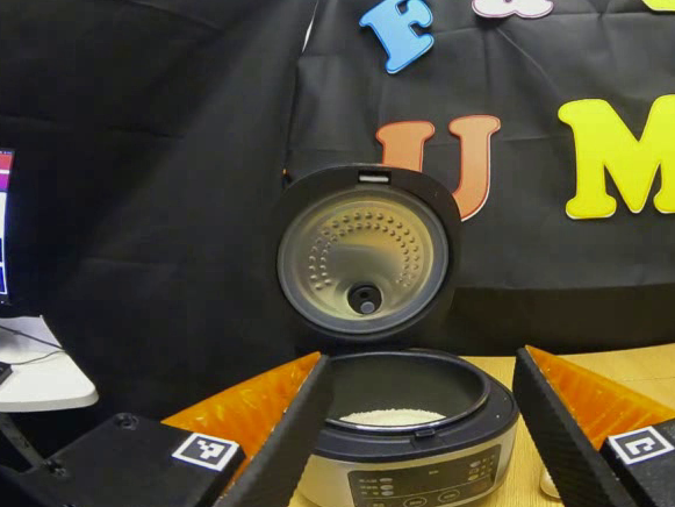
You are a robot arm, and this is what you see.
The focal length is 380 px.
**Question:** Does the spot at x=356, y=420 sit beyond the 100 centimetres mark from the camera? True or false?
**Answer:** false

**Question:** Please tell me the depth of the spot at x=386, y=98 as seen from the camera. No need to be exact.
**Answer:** approx. 90 centimetres

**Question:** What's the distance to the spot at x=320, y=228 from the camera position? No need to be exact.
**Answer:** approx. 41 centimetres

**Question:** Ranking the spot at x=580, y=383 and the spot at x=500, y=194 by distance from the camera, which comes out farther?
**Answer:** the spot at x=500, y=194

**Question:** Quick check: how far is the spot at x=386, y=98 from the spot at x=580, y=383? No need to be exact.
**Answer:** approx. 96 centimetres

